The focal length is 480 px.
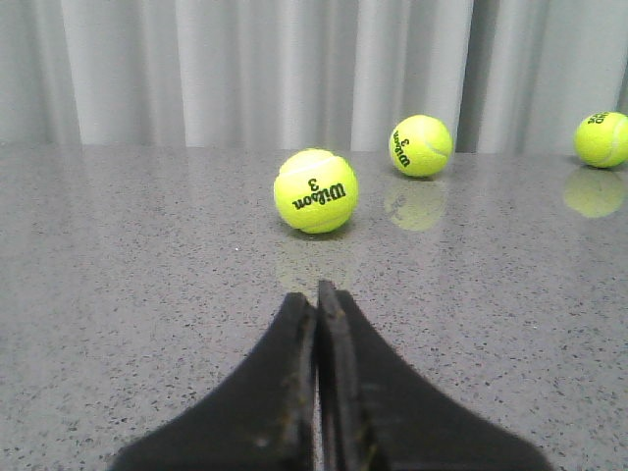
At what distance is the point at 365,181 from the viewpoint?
54.7cm

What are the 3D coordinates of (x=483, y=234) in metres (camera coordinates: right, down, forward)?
(0.141, 0.017, 0.406)

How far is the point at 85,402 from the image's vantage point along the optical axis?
0.745 ft

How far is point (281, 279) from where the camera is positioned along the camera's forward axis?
336mm

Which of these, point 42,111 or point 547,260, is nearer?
point 547,260

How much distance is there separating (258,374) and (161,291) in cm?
25.9

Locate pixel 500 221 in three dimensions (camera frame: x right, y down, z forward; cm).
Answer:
(16.7, 0.7, 43.3)

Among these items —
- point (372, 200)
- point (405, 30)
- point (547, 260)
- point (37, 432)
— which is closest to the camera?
point (37, 432)

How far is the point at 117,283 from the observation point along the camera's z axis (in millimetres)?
333

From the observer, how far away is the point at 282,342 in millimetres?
93

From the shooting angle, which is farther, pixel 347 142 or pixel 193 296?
pixel 347 142

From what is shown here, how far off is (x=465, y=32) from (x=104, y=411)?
1.913 ft

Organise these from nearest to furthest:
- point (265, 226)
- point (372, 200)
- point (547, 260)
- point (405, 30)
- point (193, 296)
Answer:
point (193, 296), point (547, 260), point (265, 226), point (372, 200), point (405, 30)

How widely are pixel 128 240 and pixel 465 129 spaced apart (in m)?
0.49

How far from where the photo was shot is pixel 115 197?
500 millimetres

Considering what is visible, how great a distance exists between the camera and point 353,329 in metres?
0.10

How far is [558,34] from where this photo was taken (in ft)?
2.09

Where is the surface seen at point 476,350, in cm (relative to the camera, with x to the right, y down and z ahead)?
(8.7, 7.4, 26.1)

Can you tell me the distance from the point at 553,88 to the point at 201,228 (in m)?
0.52

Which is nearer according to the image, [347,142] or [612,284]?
[612,284]

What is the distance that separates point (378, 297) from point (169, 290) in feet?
0.45

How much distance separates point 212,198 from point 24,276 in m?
0.19

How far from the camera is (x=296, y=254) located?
372mm
